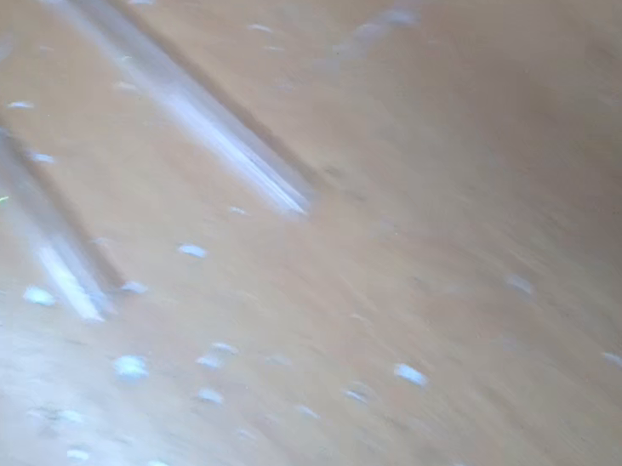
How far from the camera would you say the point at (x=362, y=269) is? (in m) 0.242 m
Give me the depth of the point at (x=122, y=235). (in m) 0.241 m
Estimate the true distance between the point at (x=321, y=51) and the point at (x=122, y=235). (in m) 0.113 m
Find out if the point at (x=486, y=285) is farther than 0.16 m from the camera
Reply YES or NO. YES
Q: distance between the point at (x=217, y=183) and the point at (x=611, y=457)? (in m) 0.188 m
